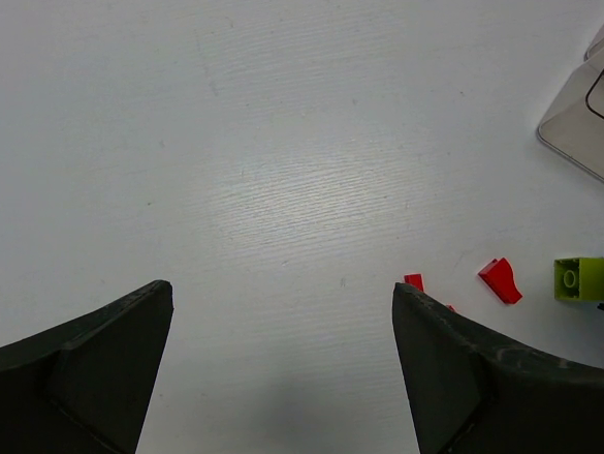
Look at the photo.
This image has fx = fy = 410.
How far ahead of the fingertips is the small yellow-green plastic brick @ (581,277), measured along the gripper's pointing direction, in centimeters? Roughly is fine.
9 centimeters more.
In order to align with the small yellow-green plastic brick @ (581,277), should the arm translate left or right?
right
